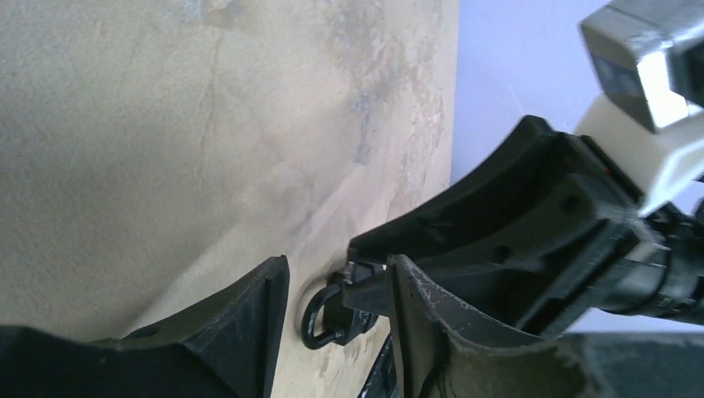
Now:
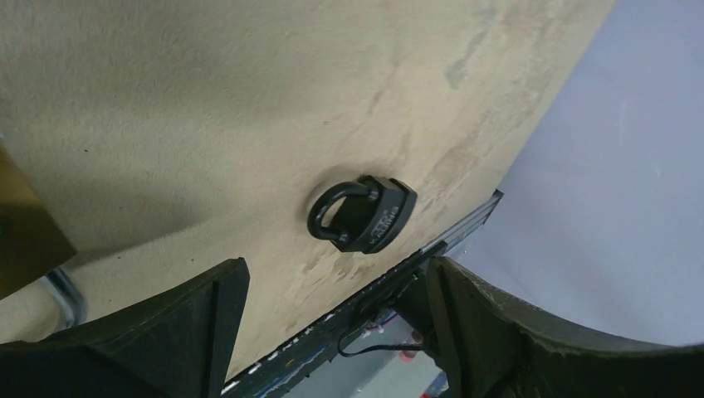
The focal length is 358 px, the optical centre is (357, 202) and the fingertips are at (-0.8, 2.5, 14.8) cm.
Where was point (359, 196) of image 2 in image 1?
[335, 294]
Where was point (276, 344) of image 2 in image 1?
out of view
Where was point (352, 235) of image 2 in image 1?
[345, 329]
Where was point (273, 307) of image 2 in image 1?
out of view
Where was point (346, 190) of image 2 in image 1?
[322, 300]
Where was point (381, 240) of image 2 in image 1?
[371, 317]
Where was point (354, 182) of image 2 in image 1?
[325, 286]
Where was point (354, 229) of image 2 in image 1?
[344, 323]
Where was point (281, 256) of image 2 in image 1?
[295, 379]
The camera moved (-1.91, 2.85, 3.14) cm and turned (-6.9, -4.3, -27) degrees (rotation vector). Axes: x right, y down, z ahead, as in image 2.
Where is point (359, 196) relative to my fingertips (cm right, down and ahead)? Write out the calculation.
In image 1: (335, 294)
Lens distortion: small
Without the rotation = (335, 294) rotated by (6.9, 4.3, 27) degrees = (333, 237)
Shift in y = 237 - 196 = 41 px
Pixels from centre = 237 - 202 = 35 px
Depth = (focal length * move down - pixels from centre * move ahead) / shift = (358 * 2.85 - 35 * 3.14) / 41 = (1020.3 - 109.9) / 41 = 910.4 / 41 = 22.2 cm
Right of the camera = (x - centre x) * depth / focal length = (359 - 357) * 22.2 / 358 = 0.1 cm
Down from the camera = (y - centre y) * depth / focal length = (196 - 202) * 22.2 / 358 = -0.4 cm
From the fingertips = (right, down, depth) - fingertips = (0.1, -0.4, 22.2) - (-0.8, 2.5, 14.8) = (0.9, -2.9, 7.4) cm
Is that point where the fingertips would close? no
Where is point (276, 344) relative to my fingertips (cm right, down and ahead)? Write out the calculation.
In image 1: out of view, so can't triangulate
Estimated depth ~ 31.3 cm
Right of the camera = (x - centre x) * depth / focal length = (276 - 357) * 31.3 / 358 = -7.1 cm
Down from the camera = (y - centre y) * depth / focal length = (344 - 202) * 31.3 / 358 = 12.4 cm
From the fingertips = (right, down, depth) - fingertips = (-7.1, 12.4, 31.3) - (-0.8, 2.5, 14.8) = (-6.3, 9.9, 16.5) cm
Is that point where the fingertips would close? no
